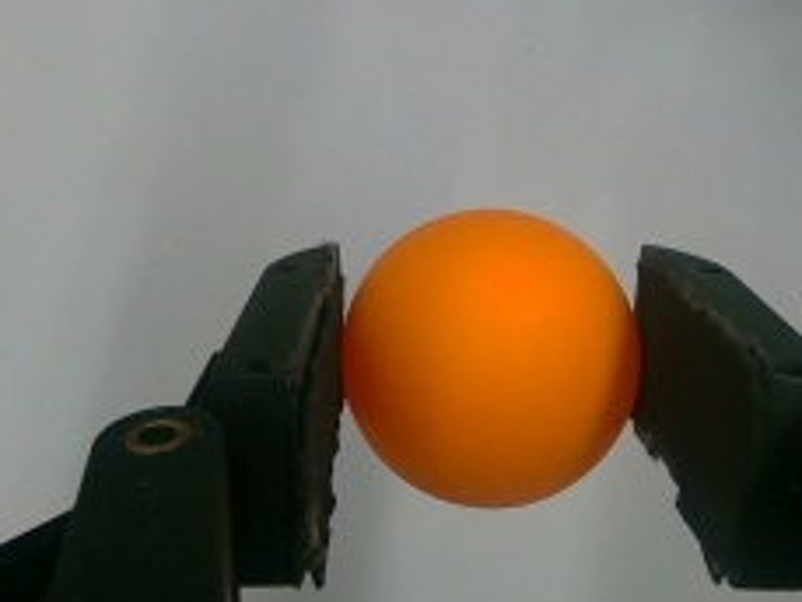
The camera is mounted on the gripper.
<question>For a 2.3 cm opening, is the small smooth orange plastic ball seen at (488,337) narrow enough?</question>
<answer>Nope.</answer>
